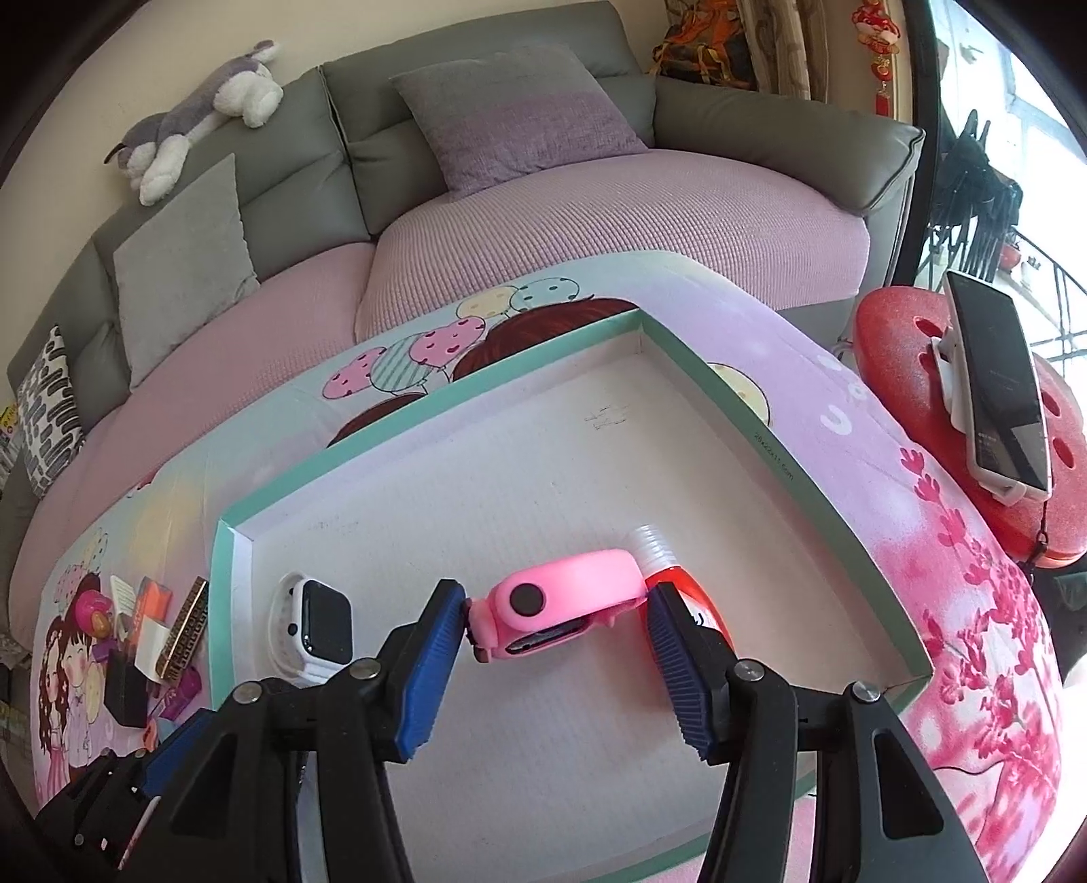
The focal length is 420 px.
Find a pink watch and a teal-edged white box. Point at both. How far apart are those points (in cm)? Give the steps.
Pink watch: at (545, 605), depth ≈ 9.9 cm
Teal-edged white box: at (556, 767), depth ≈ 13.0 cm
Offset in the image plane ≈ 7.7 cm
Depth offset = 13.0 − 9.9 = 3.1 cm
Total distance = √(offset in the image plane² + depth offset²) = √(7.7² + 3.1²) = 8.3 cm
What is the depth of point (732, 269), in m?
0.44
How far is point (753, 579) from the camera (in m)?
0.15
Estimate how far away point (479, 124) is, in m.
0.54
